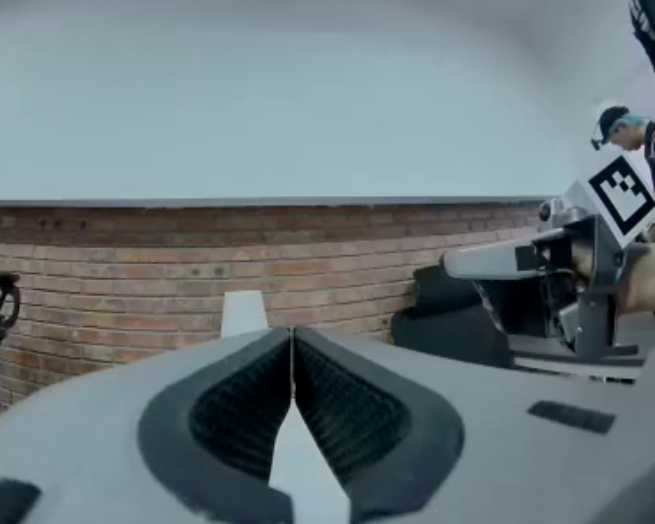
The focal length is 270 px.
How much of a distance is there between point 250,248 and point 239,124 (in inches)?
17.88

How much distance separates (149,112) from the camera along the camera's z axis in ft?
2.364

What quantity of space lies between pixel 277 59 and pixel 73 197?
3.143 ft

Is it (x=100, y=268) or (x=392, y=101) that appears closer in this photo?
(x=100, y=268)

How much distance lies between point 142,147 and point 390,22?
147.3 cm

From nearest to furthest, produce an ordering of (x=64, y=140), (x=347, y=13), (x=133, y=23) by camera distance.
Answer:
(x=64, y=140), (x=133, y=23), (x=347, y=13)

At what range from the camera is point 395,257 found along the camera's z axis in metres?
1.120

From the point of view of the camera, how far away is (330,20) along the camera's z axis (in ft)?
3.300

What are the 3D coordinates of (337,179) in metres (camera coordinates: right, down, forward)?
(0.039, -0.290, 0.920)

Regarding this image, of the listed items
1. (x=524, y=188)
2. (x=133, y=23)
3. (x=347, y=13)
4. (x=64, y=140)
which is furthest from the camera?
(x=524, y=188)

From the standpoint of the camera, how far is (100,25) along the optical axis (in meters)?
0.639

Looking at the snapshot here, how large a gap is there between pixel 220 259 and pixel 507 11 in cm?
298.0

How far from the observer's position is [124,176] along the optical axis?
69.0 cm

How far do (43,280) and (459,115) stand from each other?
196.9 cm

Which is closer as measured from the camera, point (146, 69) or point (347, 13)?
point (146, 69)

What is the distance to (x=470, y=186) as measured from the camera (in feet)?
3.678

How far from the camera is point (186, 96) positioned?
0.768 meters

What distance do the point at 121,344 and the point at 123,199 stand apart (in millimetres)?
501

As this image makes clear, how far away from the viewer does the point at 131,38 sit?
0.694m

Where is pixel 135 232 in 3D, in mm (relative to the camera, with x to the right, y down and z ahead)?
(-683, -78, 813)

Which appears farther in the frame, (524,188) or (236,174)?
(524,188)

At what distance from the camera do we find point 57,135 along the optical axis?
602 millimetres

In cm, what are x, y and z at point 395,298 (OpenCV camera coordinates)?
(27.3, 14.9, 110.0)
